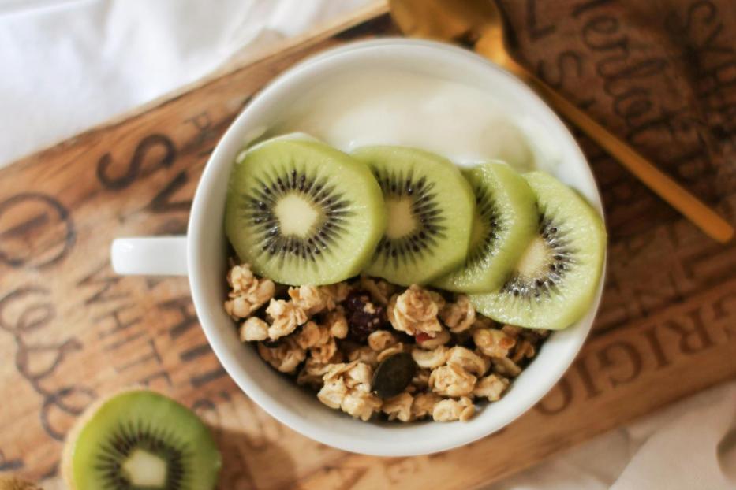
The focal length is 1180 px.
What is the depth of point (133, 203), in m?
0.39
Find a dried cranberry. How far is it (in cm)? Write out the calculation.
Position in the image: (363, 315)
Endpoints: (358, 291), (367, 339)
Span in pixels = sqrt((367 - 358)**2 + (339 - 291)**2) = 49 px
Physical span ~ 1.5 cm
Distance from the camera = focal length * physical span / span in pixels = 1180 * 1.5 / 49 = 36.1 cm
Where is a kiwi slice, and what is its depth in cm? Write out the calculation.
Position in the image: (302, 212)
Endpoints: (229, 185), (378, 240)
Span in pixels = sqrt((378 - 229)**2 + (240 - 185)**2) = 159 px
Physical span ~ 4.7 cm
Distance from the camera = focal length * physical span / span in pixels = 1180 * 4.7 / 159 = 34.9 cm
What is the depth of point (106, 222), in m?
0.39
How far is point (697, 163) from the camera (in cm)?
38.5
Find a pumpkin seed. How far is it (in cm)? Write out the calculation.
Position in the image: (394, 375)
Endpoints: (376, 394), (410, 354)
Span in pixels = sqrt((410 - 376)**2 + (394 - 354)**2) = 52 px
Physical span ~ 1.5 cm
Distance from the camera = focal length * physical span / span in pixels = 1180 * 1.5 / 52 = 34.0 cm
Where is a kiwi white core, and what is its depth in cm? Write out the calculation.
Position in the image: (296, 216)
Endpoints: (278, 202), (313, 229)
Span in pixels = sqrt((313 - 278)**2 + (229 - 202)**2) = 44 px
Physical span ~ 1.3 cm
Distance from the camera = focal length * physical span / span in pixels = 1180 * 1.3 / 44 = 34.9 cm
